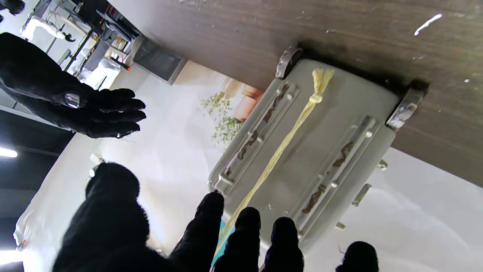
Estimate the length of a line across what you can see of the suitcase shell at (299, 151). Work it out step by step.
Physical size ≈ 17.7 cm
Edge pixels: (248, 116), (359, 191)
Apparent size = √((359 − 248)² + (191 − 116)²) = 134 px
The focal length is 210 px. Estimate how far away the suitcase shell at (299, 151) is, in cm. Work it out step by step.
Distance = focal length × physical size / apparent size = 210 × 17.7 / 134 = 27.7 cm
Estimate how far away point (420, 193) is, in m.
0.383
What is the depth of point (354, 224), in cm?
41.6
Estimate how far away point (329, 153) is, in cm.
25.4
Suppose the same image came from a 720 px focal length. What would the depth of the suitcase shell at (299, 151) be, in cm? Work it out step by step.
Distance = focal length × physical size / apparent size = 720 × 17.7 / 134 = 95.1 cm
